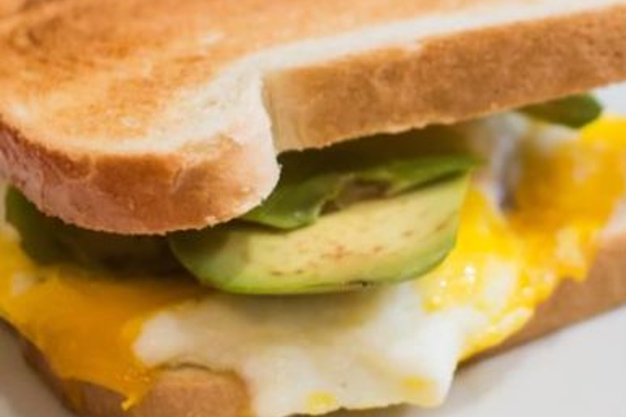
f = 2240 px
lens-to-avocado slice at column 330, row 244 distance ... 386 millimeters
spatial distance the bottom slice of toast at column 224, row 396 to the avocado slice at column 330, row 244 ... 32 millimeters
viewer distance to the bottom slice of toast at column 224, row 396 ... 375 millimeters
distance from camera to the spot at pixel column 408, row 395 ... 373 millimeters
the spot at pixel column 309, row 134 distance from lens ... 396 millimeters
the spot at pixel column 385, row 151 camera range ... 414 millimeters
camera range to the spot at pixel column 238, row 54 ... 411 millimeters
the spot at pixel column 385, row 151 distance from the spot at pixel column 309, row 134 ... 22 millimeters
